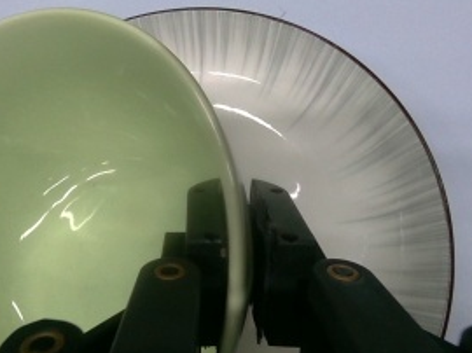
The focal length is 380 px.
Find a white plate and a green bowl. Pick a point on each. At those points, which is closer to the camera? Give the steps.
White plate: at (352, 144), depth ≈ 14.6 cm
Green bowl: at (28, 214), depth ≈ 17.6 cm
Depths: 14.6 < 17.6
Answer: white plate
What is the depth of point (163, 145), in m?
0.153
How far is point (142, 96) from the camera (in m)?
0.133
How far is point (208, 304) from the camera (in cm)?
7.7
